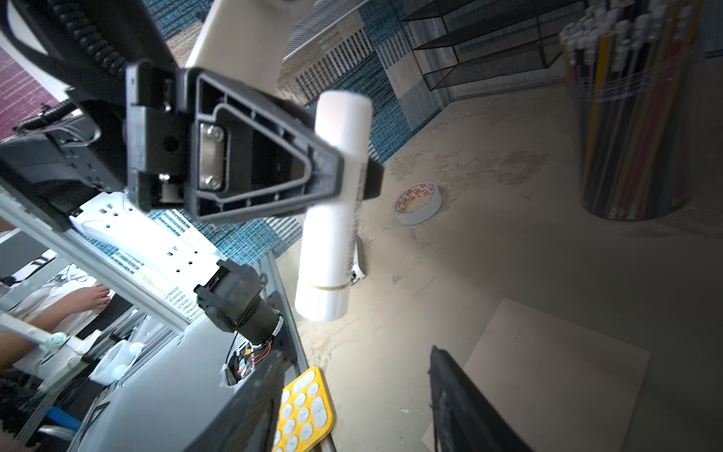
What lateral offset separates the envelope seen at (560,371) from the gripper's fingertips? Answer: right 17.3 centimeters
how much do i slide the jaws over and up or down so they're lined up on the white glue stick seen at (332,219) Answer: left 0.9 centimeters and up 4.1 centimeters
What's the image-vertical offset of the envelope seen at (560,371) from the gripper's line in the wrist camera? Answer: down 11.5 centimeters
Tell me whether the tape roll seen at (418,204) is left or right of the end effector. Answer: right
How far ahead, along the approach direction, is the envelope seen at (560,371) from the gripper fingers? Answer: 7.6 centimeters
